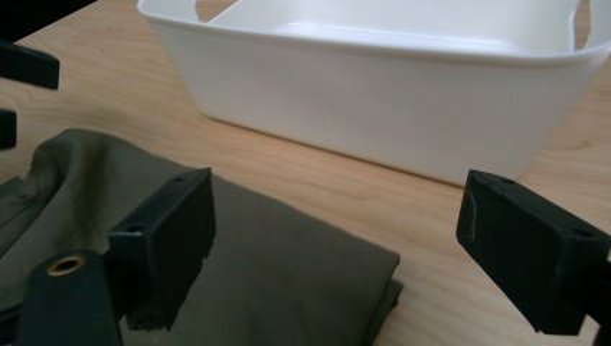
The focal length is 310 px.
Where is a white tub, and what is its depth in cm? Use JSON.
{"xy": [430, 87], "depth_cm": 14.4}
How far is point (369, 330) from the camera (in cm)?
13.3
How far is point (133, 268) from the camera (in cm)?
6.5
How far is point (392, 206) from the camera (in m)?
0.192
